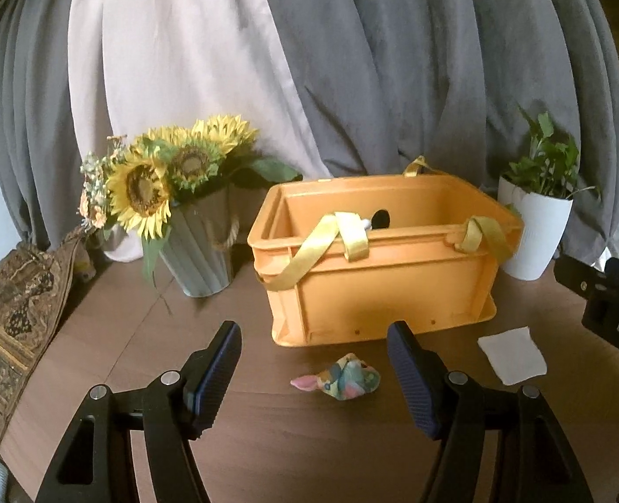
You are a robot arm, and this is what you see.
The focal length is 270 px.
> Quick one: depth of the point at [156, 98]?
It's 358 mm away.
> Quick one: depth of the point at [386, 209]?
It's 390 mm away.
> Quick one: depth of the point at [512, 222]?
It's 223 mm away.
> Quick one: depth of the point at [136, 347]?
It's 314 mm away.
